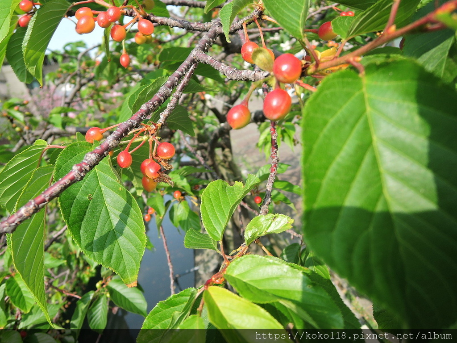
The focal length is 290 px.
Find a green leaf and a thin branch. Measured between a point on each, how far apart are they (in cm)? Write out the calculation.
Green leaf: pixel (33, 240), depth: about 14.3 cm
Thin branch: pixel (230, 69), depth: about 14.6 cm
Gap across the image: about 12.8 cm
Depth gap = 14.6 - 14.3 = 0.3 cm
Total distance = sqrt(gap across the image^2 + depth gap^2) = sqrt(12.8^2 + 0.3^2) = 12.8 cm
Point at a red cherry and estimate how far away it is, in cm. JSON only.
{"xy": [277, 105], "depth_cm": 11.3}
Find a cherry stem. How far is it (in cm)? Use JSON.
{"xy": [260, 33], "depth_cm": 15.8}
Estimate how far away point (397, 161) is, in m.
0.09
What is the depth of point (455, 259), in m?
0.09
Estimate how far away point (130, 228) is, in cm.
15.9
